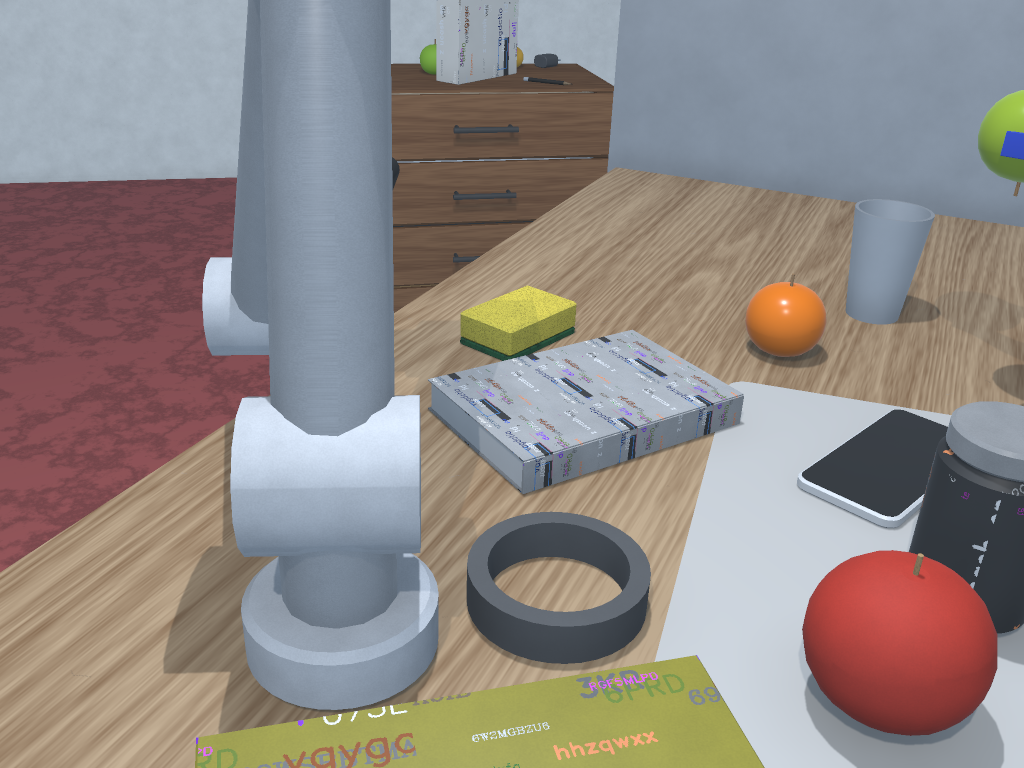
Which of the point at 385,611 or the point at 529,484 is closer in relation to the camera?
the point at 385,611

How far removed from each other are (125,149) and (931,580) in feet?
11.901

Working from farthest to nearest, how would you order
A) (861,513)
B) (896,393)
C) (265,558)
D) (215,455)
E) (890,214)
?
(890,214)
(896,393)
(215,455)
(861,513)
(265,558)

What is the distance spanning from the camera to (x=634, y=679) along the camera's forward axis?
0.341 m

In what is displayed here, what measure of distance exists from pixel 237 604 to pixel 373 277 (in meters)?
0.209

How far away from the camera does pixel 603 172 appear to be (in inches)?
79.13

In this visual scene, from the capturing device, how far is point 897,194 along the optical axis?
1213 millimetres

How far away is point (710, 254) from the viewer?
1041 millimetres

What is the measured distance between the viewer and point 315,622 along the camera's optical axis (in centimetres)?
45.1

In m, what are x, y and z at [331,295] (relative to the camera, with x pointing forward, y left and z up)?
(0.408, 0.076, 0.037)

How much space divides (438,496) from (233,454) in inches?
8.69

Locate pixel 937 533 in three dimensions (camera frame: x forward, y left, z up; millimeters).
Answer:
(501, -220, -77)

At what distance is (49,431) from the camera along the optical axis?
197.5 cm

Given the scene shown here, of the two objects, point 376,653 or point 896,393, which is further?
point 896,393

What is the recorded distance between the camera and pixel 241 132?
0.536 meters

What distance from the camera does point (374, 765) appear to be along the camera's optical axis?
0.999 ft

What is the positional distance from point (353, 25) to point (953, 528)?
0.374 metres

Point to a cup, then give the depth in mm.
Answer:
(884, 257), 852 mm
